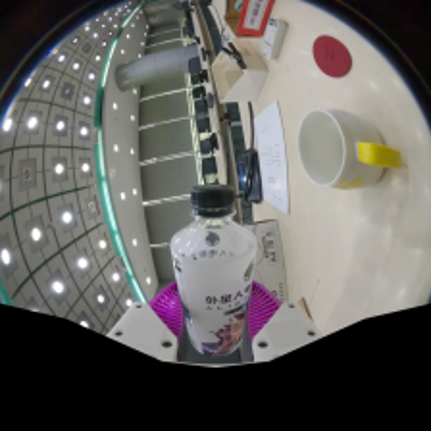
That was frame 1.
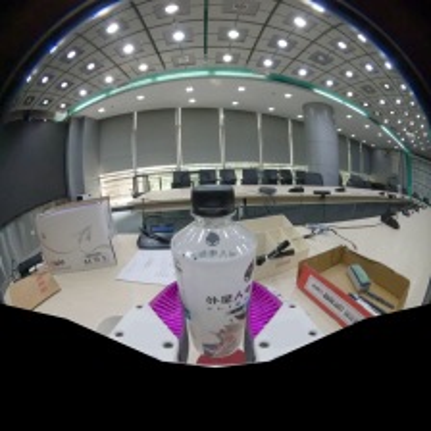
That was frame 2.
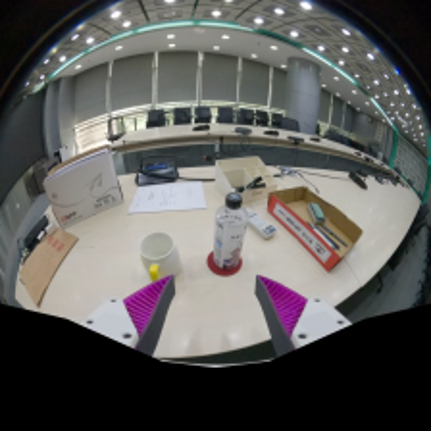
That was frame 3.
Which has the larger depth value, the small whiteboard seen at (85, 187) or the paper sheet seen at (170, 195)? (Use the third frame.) The paper sheet
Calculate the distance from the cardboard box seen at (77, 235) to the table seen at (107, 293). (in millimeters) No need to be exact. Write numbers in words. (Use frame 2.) Two hundred thirteen millimetres
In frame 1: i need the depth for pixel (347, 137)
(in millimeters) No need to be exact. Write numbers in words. Ninety-three millimetres
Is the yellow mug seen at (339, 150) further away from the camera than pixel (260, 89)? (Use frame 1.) No
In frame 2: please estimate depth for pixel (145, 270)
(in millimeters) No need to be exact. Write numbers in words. Four hundred seventy-five millimetres
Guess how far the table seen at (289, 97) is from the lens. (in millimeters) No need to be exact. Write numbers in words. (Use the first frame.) Two hundred sixty-six millimetres
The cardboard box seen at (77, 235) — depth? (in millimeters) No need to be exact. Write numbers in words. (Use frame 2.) Three hundred ninety-five millimetres
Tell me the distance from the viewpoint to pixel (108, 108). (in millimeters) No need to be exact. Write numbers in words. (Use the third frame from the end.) Two thousand seven hundred fifty-five millimetres
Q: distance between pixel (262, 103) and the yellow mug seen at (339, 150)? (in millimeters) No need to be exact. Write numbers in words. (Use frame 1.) Three hundred fifty-nine millimetres
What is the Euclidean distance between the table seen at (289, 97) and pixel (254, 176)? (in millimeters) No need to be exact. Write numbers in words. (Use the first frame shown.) Three hundred fifty-nine millimetres
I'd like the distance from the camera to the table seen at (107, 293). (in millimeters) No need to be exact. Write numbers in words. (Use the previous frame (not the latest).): Three hundred forty-six millimetres
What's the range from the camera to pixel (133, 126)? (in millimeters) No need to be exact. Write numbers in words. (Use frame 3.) Four thousand twenty-one millimetres
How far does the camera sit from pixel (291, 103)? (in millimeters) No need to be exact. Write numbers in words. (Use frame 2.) Three thousand six hundred thirty-eight millimetres
